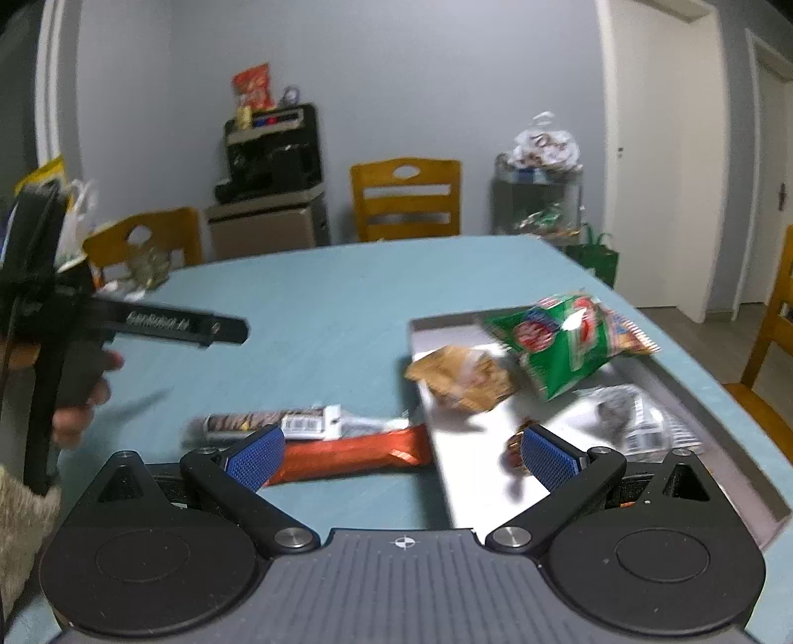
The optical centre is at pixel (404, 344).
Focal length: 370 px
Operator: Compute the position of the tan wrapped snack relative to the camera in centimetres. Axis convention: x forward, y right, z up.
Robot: 24.9, 3.7, -2.9
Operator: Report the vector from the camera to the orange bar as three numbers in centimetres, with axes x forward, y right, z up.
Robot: 22.9, -3.9, -7.6
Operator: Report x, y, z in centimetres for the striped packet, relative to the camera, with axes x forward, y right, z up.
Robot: 25.4, 17.6, 0.2
